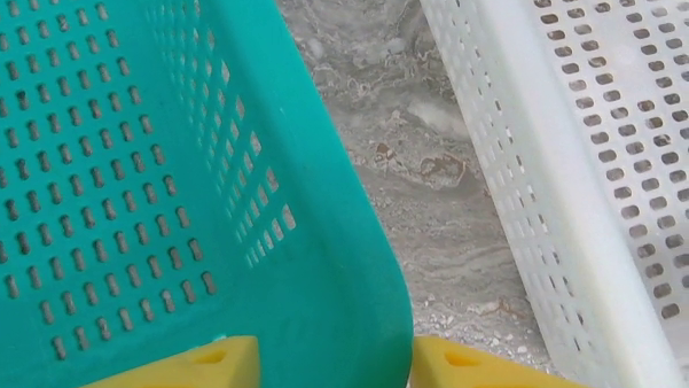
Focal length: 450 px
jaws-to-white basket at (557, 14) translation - 11.6 centimeters right, 5.5 centimeters up and 18.2 centimeters forward
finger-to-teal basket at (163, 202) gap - 12.7 centimeters
